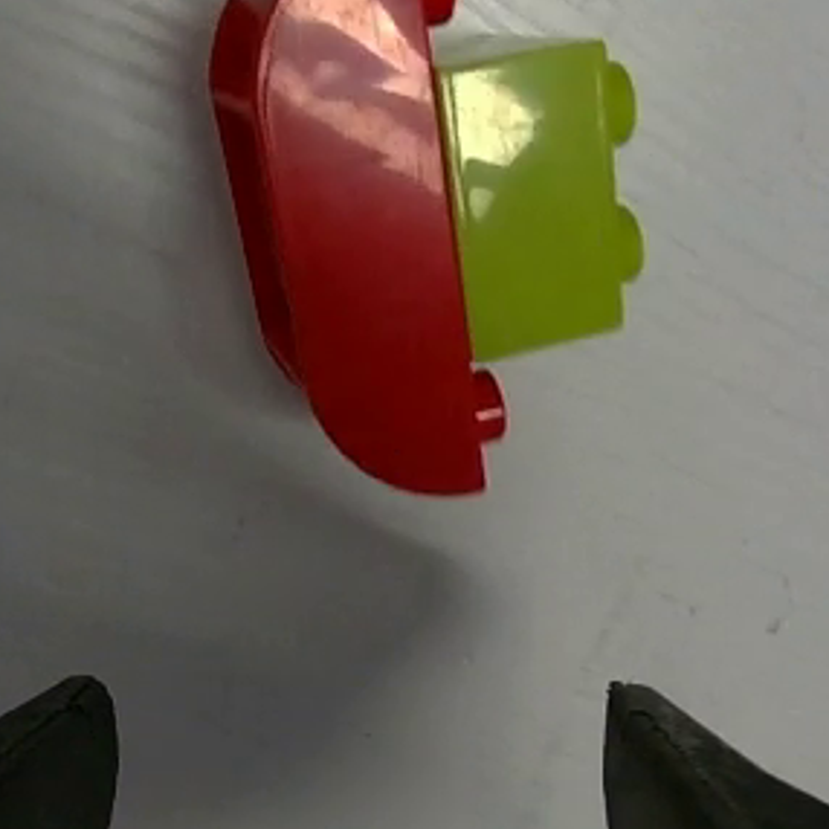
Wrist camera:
Q: To shift the view from the lime studded brick at column 540, row 189 toward the curved red plastic brick at column 346, row 210, should the camera pan left or right?
A: left
Q: If crop_x is updated from the curved red plastic brick at column 346, row 210's center x to the lime studded brick at column 540, row 189's center x, does the crop move toward the left or right?
A: right
